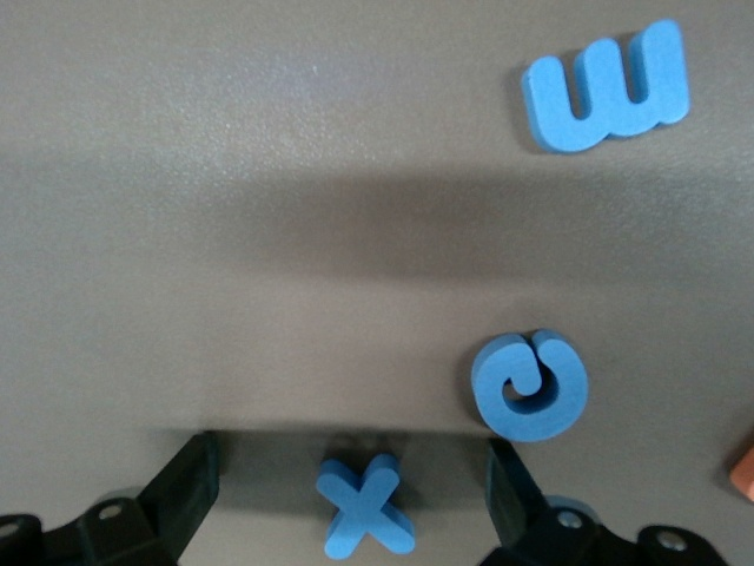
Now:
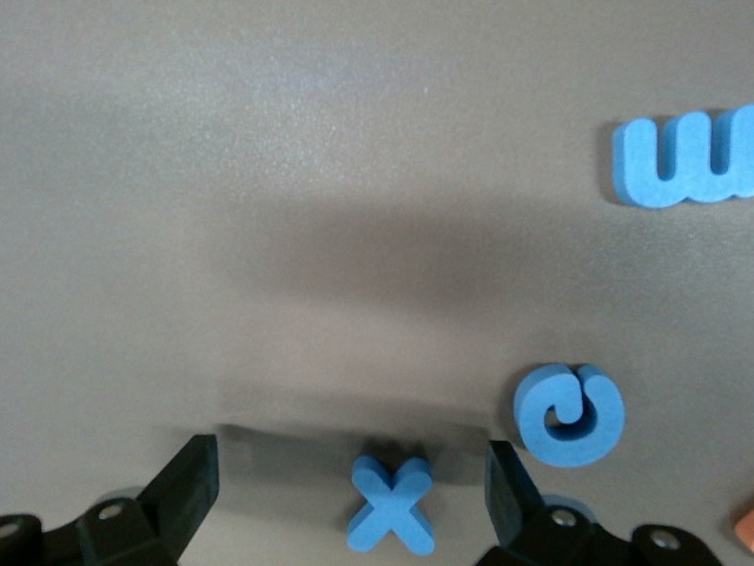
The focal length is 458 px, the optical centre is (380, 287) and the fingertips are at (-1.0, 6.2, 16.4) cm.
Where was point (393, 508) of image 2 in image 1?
[364, 510]
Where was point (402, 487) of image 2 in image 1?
[369, 487]
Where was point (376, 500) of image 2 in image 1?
[345, 505]
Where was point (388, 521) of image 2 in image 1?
[361, 524]
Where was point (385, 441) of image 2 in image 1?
[349, 440]
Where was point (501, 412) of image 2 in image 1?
[461, 392]
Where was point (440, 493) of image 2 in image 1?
[413, 487]
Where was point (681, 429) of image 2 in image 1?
[654, 382]
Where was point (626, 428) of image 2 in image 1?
[593, 390]
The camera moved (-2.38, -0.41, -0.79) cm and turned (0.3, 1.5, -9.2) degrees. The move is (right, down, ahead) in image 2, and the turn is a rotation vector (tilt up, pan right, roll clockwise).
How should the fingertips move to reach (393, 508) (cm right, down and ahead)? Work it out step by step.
In image 1: (364, 510)
Lens distortion: small
With the camera's turn undone = (364, 510) rotated by (-0.3, -1.5, 9.2) degrees = (316, 507)
Disparity in x = 316 - 393 = -77 px
Pixels from centre = 316 - 380 = -64 px
Depth = (focal length * move right - pixels from centre * move ahead) / disparity = (458 * (-2.38) - (-64) * (-0.79)) / (-77) = (-1090.04 - 50.56) / (-77) = -1140.6 / (-77) = 14.8 cm
Right of the camera = (x - centre x) * depth / focal length = (393 - 380) * 14.8 / 458 = 0.4 cm
Down from the camera = (y - centre y) * depth / focal length = (508 - 287) * 14.8 / 458 = 7.1 cm
Offset = (right, down, depth) - fingertips = (0.4, 7.1, 14.8) - (-1.0, 6.2, 16.4) = (1.4, 0.9, -1.6) cm
Between the fingers? yes
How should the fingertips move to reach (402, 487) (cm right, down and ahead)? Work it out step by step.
In image 1: (369, 487)
Lens distortion: small
With the camera's turn undone = (369, 487) rotated by (-0.3, -1.5, 9.2) degrees = (325, 485)
Disparity in x = 325 - 402 = -77 px
Pixels from centre = 325 - 380 = -55 px
Depth = (focal length * move right - pixels from centre * move ahead) / disparity = (458 * (-2.38) - (-55) * (-0.79)) / (-77) = (-1090.04 - 43.45) / (-77) = -1133.49 / (-77) = 14.7 cm
Right of the camera = (x - centre x) * depth / focal length = (402 - 380) * 14.7 / 458 = 0.7 cm
Down from the camera = (y - centre y) * depth / focal length = (487 - 287) * 14.7 / 458 = 6.4 cm
Offset = (right, down, depth) - fingertips = (0.7, 6.4, 14.7) - (-1.0, 6.2, 16.4) = (1.7, 0.2, -1.7) cm
Between the fingers? yes
